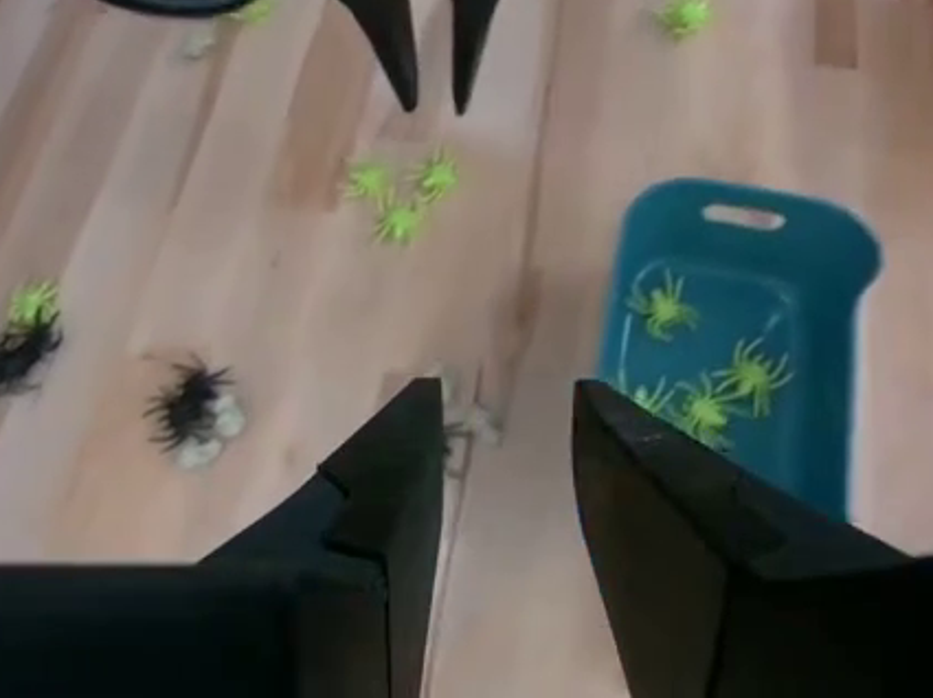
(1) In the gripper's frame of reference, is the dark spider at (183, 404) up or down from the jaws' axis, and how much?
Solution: 10.9 centimeters down
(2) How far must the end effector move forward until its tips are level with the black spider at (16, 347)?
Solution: 22.3 centimeters
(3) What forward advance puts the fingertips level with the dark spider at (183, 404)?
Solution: 19.9 centimeters
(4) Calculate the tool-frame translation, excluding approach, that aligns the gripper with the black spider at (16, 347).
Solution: 22.7 centimeters left / 9.1 centimeters down
